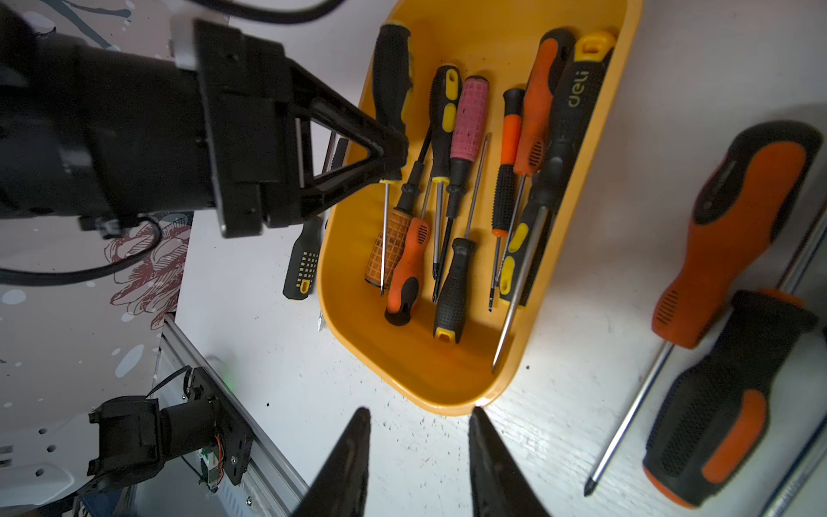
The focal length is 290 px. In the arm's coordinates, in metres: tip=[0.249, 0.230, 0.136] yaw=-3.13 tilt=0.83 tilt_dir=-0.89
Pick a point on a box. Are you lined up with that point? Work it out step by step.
Box: at (430, 393)
Going straight down, the gripper lands at: (486, 381)
Error right in the image ≈ -0.039 m
Error up in the image ≈ -0.014 m
Image right, in the arm's axes = (cos(yaw), sin(yaw)) = (cos(-3.13), sin(-3.13)) = (-1.000, -0.012)
Image up, in the arm's axes = (-sin(yaw), cos(yaw)) = (0.012, -1.000)
Move = error right × image right + error up × image up = -0.039 × (-1.000, -0.012) + (-0.014) × (0.012, -1.000) = (0.039, 0.014) m
New position = tip + move = (0.249, 0.230) + (0.039, 0.014) = (0.288, 0.244) m
Length of the move = √(0.039² + 0.014²) = 0.041 m
Lined up (within 0.02 m)? 0.041 ≥ 0.02, so no
